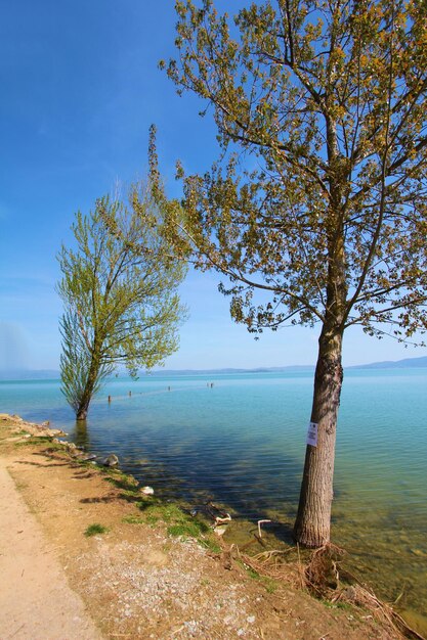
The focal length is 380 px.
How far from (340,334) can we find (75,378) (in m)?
21.1

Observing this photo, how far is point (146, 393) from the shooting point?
3012 inches

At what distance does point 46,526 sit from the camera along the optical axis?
24.8 feet

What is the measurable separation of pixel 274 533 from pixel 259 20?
11781 mm

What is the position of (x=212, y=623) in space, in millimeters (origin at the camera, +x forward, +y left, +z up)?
(4801, 13, -3854)

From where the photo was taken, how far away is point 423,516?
1050cm

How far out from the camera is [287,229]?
8.41m

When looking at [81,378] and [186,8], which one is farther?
[81,378]

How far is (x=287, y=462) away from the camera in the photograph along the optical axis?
16.3 metres

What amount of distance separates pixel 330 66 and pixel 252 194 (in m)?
2.76

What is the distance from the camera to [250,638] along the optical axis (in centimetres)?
458

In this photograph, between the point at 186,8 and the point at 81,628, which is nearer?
the point at 81,628

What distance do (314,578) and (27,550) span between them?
5098mm

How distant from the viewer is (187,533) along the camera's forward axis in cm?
775

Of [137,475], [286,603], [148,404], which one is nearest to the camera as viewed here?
[286,603]

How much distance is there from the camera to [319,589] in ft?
21.3

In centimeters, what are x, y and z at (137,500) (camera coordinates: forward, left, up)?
(980, 196, -469)

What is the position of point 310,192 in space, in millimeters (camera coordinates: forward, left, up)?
(7895, -2031, 2661)

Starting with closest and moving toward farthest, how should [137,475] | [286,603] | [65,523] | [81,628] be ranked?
[81,628], [286,603], [65,523], [137,475]

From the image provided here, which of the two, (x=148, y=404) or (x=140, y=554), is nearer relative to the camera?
(x=140, y=554)

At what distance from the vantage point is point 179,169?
8.99 m

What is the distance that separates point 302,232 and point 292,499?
8.24 meters

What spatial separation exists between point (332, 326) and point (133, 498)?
265 inches
